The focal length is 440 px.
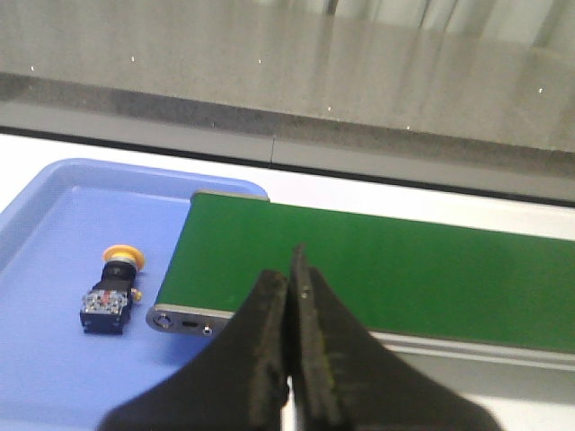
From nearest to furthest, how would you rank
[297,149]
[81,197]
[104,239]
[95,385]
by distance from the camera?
[95,385]
[104,239]
[81,197]
[297,149]

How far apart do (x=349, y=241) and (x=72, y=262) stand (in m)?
0.275

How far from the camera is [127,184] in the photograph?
0.537m

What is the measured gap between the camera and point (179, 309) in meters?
0.328

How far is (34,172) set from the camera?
21.68 inches

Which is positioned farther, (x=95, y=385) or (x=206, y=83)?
(x=206, y=83)

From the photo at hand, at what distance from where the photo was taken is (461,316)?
1.188 feet

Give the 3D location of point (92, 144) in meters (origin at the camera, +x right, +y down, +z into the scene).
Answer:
(-0.274, -0.072, 0.623)

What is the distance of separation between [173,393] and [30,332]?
37.5 centimetres

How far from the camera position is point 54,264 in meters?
0.436

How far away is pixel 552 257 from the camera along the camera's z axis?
437 mm

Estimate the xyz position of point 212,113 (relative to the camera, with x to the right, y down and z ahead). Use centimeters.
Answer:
(-10.1, -10.9, 58.6)

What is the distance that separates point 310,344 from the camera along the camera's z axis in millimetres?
82

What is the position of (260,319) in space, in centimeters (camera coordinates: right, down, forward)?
(-0.6, 2.5, 8.9)

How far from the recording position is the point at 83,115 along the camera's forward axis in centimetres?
59.5

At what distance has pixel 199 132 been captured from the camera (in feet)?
1.989

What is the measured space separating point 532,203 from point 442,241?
30.5 centimetres

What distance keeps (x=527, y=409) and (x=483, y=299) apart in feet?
0.316

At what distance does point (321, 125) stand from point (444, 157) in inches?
7.02

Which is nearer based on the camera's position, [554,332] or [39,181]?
[554,332]

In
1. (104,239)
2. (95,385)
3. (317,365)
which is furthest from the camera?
(104,239)

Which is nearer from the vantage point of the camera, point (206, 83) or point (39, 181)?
point (39, 181)

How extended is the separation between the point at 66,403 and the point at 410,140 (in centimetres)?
48.6
